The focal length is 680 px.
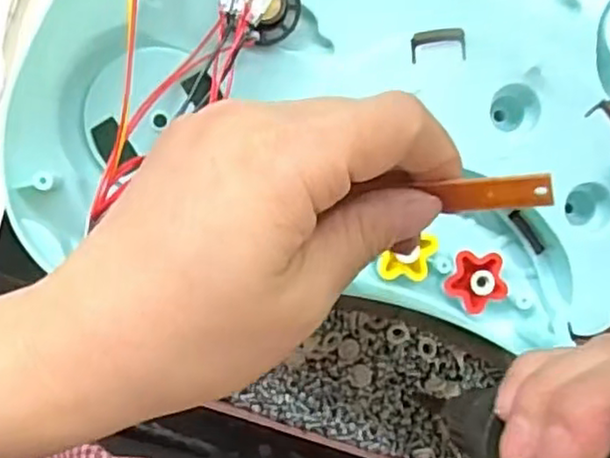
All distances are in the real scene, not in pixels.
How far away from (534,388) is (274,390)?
130 mm

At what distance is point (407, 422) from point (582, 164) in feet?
0.448

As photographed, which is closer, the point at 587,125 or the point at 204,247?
the point at 204,247

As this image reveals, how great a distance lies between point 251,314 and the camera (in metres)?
0.166

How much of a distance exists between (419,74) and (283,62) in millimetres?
53

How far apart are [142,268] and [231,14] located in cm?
12.3

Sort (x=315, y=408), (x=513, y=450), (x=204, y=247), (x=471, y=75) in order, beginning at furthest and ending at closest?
1. (x=315, y=408)
2. (x=471, y=75)
3. (x=513, y=450)
4. (x=204, y=247)

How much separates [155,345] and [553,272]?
0.632 ft

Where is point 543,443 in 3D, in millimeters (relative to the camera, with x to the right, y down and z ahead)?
(64, 57, 182)

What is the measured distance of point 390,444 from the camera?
0.308 metres

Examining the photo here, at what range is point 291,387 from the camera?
0.295m

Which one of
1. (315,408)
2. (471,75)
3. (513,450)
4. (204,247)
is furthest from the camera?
(315,408)

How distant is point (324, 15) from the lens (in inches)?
10.43

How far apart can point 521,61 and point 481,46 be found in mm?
18

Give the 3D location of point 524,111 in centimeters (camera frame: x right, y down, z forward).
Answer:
(9.0, -4.8, 28.2)

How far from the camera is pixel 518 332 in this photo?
0.286 m

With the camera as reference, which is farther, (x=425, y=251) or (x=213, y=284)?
(x=425, y=251)

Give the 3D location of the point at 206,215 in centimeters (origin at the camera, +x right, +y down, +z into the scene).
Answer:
(-2.3, -0.3, 16.2)

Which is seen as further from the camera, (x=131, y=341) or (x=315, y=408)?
(x=315, y=408)

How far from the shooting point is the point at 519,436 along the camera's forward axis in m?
0.190

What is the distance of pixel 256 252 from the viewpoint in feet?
0.531

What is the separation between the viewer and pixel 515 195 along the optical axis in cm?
19.1

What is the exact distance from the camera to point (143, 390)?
0.542 ft
